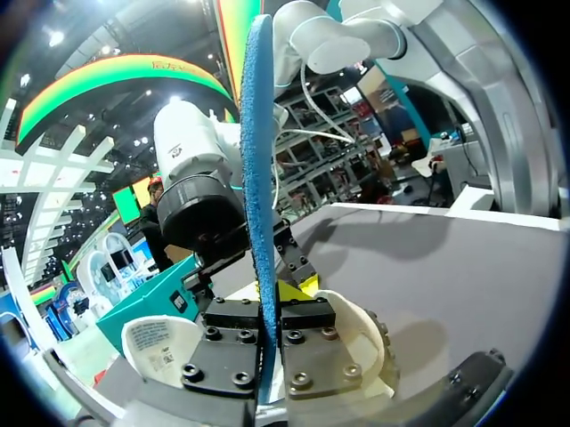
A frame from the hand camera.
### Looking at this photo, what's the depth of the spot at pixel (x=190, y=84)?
around 376.7 cm

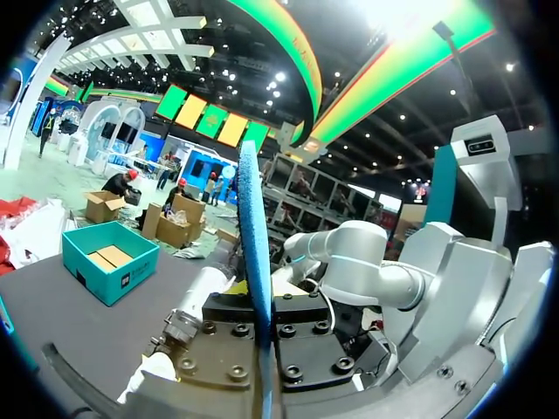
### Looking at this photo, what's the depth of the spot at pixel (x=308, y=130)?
around 604.8 cm

